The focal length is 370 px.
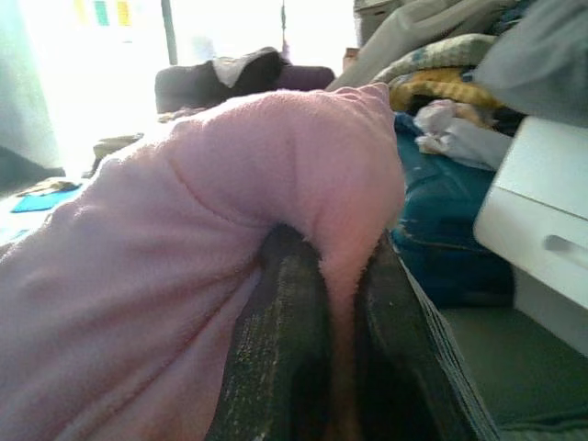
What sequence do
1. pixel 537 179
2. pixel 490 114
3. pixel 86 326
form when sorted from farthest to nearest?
pixel 490 114 → pixel 537 179 → pixel 86 326

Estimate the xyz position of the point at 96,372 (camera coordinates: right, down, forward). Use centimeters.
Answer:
(-4.2, 3.4, 7.8)

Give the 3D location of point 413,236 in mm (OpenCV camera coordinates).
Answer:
(194, 38, 607)

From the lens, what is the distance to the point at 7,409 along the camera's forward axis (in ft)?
0.241

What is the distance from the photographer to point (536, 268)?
454mm

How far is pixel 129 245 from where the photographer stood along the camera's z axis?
0.092 m

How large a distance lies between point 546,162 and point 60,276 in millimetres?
539

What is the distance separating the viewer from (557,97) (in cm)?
36.0

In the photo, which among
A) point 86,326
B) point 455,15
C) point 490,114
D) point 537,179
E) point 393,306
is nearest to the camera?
point 393,306

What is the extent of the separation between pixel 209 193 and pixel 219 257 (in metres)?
0.016

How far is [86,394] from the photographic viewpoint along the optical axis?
7.6 cm

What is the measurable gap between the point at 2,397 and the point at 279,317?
0.062 m

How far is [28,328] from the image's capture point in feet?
0.268

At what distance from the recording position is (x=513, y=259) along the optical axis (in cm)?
48.7

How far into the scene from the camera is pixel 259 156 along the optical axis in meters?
0.088

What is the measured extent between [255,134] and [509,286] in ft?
2.085

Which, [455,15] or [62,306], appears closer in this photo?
[62,306]

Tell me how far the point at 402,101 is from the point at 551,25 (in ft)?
1.921

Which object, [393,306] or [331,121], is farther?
[331,121]

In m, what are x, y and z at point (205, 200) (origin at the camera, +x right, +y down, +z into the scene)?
(-0.023, -0.003, 0.095)

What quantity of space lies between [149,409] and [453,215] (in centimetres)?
58.4

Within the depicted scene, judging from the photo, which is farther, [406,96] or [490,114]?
[406,96]

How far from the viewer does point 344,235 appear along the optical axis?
72mm
